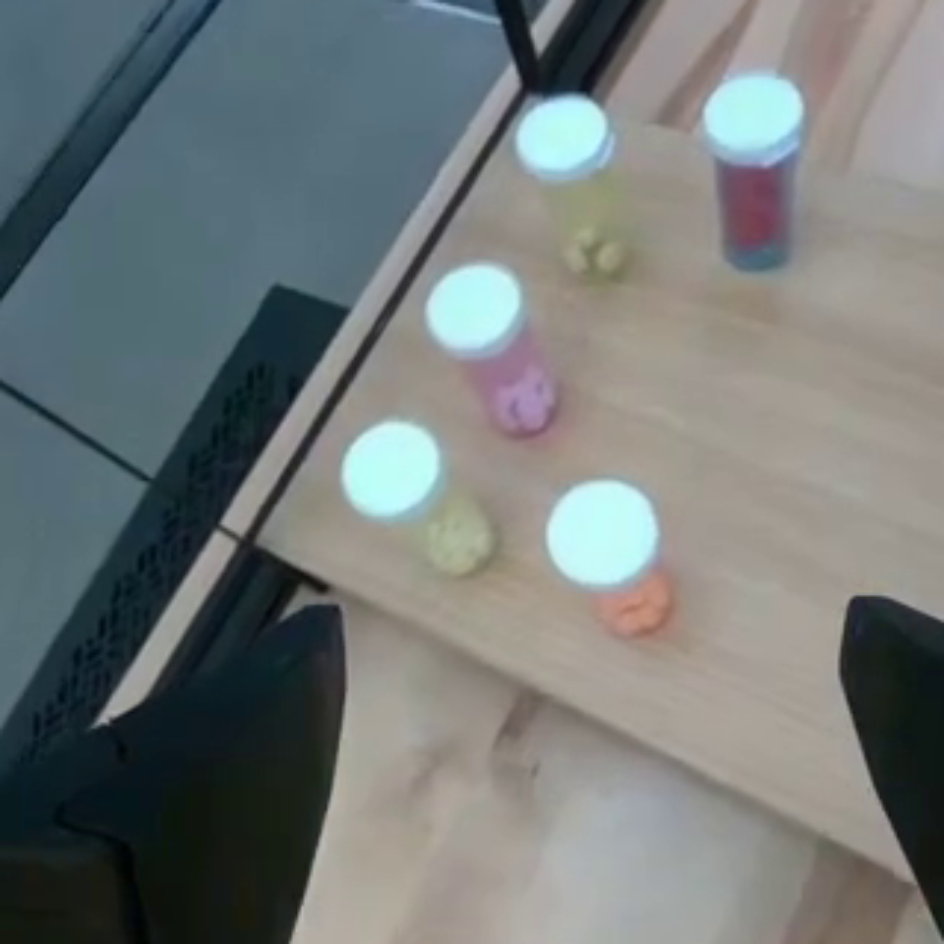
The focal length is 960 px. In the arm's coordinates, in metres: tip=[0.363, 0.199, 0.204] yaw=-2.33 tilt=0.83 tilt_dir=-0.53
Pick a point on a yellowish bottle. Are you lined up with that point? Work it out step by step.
Yellowish bottle: at (396, 488)
Going straight down, the gripper lands at: (701, 834)
Gap right in the picture ≈ -0.062 m
Gap up in the picture ≈ 0.073 m
Picture right, in the arm's axes = (cos(yaw), sin(yaw)) = (cos(-2.33), sin(-2.33)) = (-0.688, -0.725)
Picture up, in the arm's axes = (-sin(yaw), cos(yaw)) = (0.725, -0.688)
Move = gap right · picture right + gap up · picture up = -0.062 · (-0.688, -0.725) + 0.073 · (0.725, -0.688) = (0.096, -0.005) m
Target = tip + move = (0.363, 0.199) + (0.096, -0.005) = (0.459, 0.194) m
Distance to move = √(0.096² + (-0.005)²) = 0.096 m
Lined up (within 0.02 m)? 0.096 ≥ 0.02, so no
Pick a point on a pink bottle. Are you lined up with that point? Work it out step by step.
Pink bottle: at (476, 305)
Going straight down, the gripper lands at: (701, 834)
Gap right in the picture ≈ -0.041 m
Gap up in the picture ≈ 0.123 m
Picture right, in the arm's axes = (cos(yaw), sin(yaw)) = (cos(-2.33), sin(-2.33)) = (-0.688, -0.725)
Picture up, in the arm's axes = (-sin(yaw), cos(yaw)) = (0.725, -0.688)
Move = gap right · picture right + gap up · picture up = -0.041 · (-0.688, -0.725) + 0.123 · (0.725, -0.688) = (0.117, -0.055) m
Target = tip + move = (0.363, 0.199) + (0.117, -0.055) = (0.480, 0.144) m
Distance to move = √(0.117² + (-0.055)²) = 0.129 m
Lined up (within 0.02 m)? 0.129 ≥ 0.02, so no
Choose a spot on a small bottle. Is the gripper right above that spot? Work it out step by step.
Small bottle: at (759, 110)
Going straight down, the gripper lands at: (701, 834)
Gap right in the picture ≈ 0.038 m
Gap up in the picture ≈ 0.172 m
Picture right, in the arm's axes = (cos(yaw), sin(yaw)) = (cos(-2.33), sin(-2.33)) = (-0.688, -0.725)
Picture up, in the arm's axes = (-sin(yaw), cos(yaw)) = (0.725, -0.688)
Move = gap right · picture right + gap up · picture up = 0.038 · (-0.688, -0.725) + 0.172 · (0.725, -0.688) = (0.099, -0.146) m
Target = tip + move = (0.363, 0.199) + (0.099, -0.146) = (0.462, 0.053) m
Distance to move = √(0.099² + (-0.146)²) = 0.176 m
Lined up (within 0.02 m)? 0.176 ≥ 0.02, so no
